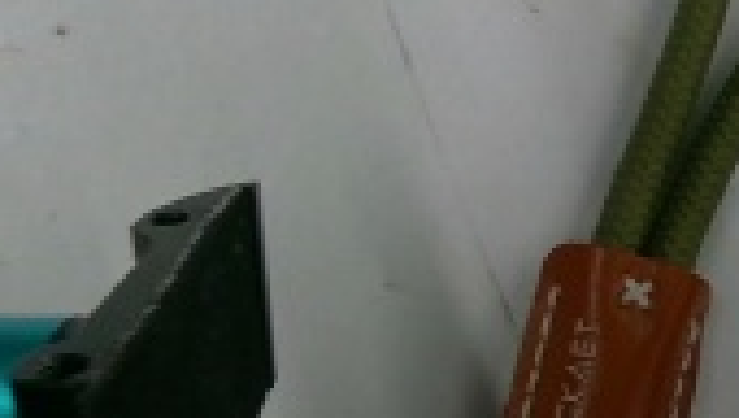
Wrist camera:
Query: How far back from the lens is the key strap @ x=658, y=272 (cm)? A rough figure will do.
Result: 12 cm
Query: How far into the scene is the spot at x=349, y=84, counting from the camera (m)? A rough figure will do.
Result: 0.14 m
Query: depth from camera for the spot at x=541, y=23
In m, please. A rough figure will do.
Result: 0.14 m
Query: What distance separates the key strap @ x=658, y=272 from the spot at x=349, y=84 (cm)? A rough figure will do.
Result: 5 cm
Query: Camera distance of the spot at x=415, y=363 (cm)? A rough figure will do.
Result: 13 cm
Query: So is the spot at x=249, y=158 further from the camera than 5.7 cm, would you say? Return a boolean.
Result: True
